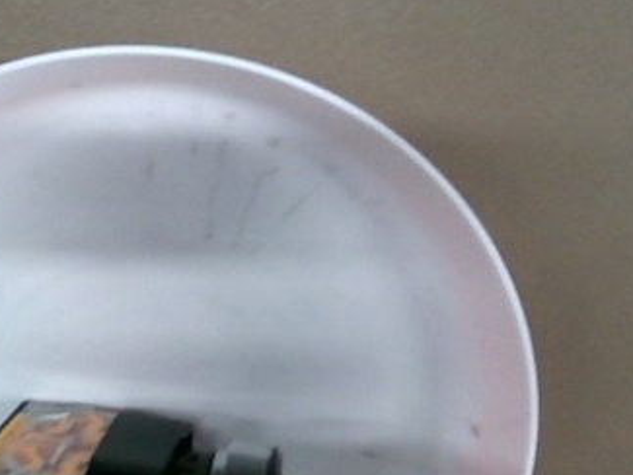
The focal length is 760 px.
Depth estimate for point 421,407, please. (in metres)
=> About 0.194 metres.
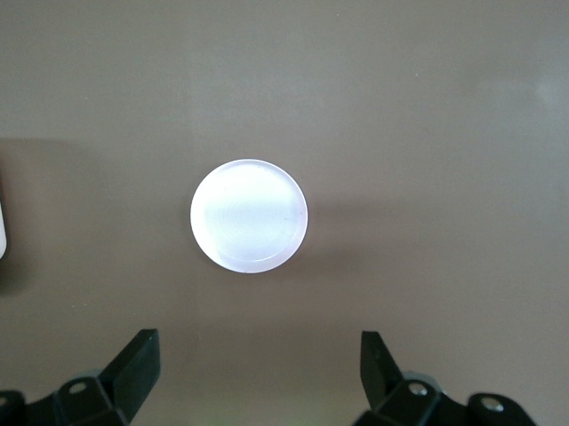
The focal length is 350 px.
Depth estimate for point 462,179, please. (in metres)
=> About 0.563 metres.
